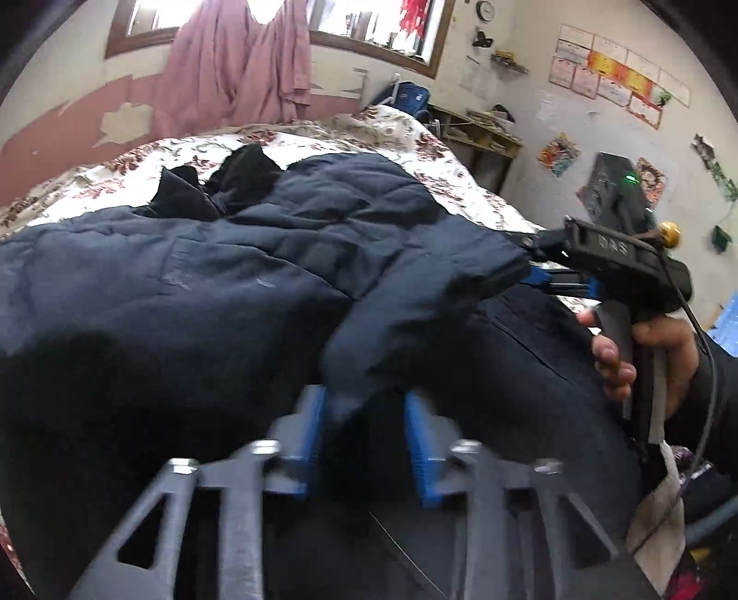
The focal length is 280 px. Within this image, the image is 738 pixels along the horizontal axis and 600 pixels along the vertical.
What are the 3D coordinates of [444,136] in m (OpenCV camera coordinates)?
(0.409, -0.946, 1.194)

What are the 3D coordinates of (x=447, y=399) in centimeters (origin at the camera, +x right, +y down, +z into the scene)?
(5.6, 5.2, 18.1)

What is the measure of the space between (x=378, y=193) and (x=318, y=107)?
1.158 m

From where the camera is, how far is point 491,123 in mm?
1505

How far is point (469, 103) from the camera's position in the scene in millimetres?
1588

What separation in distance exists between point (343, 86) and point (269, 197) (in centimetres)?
123.3

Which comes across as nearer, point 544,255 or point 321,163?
point 544,255

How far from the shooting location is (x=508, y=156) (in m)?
1.725

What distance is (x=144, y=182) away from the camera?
0.360 m

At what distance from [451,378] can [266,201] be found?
1.018ft

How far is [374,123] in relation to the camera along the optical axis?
3.398ft

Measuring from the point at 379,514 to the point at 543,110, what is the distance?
8.430 feet

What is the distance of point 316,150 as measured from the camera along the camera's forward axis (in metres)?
0.662

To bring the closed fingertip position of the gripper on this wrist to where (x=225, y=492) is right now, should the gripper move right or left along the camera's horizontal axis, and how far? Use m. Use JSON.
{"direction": "left", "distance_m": 0.034}

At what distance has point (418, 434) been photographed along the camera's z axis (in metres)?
0.082

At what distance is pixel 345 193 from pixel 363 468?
0.287 m

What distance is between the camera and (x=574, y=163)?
145.0 centimetres

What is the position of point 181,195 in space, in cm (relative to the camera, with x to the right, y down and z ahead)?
(-24.3, -16.7, 29.4)

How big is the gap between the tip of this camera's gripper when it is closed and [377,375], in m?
0.012

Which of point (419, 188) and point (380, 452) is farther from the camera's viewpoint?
point (419, 188)

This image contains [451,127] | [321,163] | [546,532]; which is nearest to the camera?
[546,532]

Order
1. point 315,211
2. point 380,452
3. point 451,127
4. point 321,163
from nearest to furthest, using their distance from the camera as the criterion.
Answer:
point 380,452, point 315,211, point 321,163, point 451,127

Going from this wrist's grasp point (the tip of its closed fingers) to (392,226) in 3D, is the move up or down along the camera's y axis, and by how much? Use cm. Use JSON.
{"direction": "up", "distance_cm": 13.4}

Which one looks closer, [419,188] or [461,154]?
[419,188]

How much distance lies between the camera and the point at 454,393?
0.185 m

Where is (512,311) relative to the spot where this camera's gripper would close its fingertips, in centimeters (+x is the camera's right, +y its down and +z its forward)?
(14.3, -4.5, 11.9)

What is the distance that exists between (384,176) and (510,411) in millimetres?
310
